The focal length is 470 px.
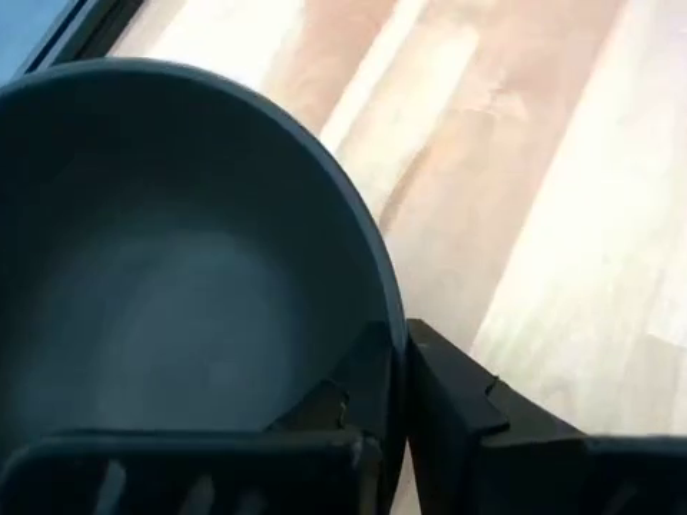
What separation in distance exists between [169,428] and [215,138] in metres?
0.09

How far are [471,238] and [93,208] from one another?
132mm

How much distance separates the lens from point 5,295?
138mm

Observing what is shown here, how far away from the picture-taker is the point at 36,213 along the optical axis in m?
0.14

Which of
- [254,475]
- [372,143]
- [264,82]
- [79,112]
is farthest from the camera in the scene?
[264,82]

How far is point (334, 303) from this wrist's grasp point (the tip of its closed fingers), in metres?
0.03

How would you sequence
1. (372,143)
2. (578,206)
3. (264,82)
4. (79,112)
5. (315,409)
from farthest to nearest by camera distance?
(264,82) > (372,143) > (578,206) > (79,112) > (315,409)

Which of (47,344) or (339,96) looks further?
(339,96)

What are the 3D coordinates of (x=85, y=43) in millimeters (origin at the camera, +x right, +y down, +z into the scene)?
(-144, -119, 259)

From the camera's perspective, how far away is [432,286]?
179 millimetres

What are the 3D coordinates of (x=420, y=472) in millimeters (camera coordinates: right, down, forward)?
(14, 39, 83)

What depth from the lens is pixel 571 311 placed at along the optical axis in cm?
16.3

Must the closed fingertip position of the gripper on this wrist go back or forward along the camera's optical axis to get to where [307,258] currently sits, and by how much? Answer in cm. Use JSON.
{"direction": "forward", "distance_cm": 2.3}

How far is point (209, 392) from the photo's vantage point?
14.0cm

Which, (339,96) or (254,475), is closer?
(254,475)

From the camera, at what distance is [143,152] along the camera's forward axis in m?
0.13

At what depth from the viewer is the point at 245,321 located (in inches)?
5.59

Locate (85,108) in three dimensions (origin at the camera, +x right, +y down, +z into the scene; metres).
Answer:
(-0.068, -0.039, 0.123)

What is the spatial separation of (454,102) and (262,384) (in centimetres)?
14.5

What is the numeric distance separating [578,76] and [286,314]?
15.9cm

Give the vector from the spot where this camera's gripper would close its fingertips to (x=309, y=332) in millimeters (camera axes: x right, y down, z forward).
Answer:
(-22, 2, 25)

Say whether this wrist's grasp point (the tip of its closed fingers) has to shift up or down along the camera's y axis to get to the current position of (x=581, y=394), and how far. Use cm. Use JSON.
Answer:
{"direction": "down", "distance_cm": 2.6}

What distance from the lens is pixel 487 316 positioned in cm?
17.0

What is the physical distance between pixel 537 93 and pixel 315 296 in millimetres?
137

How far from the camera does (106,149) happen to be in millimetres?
132

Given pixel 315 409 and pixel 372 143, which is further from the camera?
pixel 372 143

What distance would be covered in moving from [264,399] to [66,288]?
70 millimetres
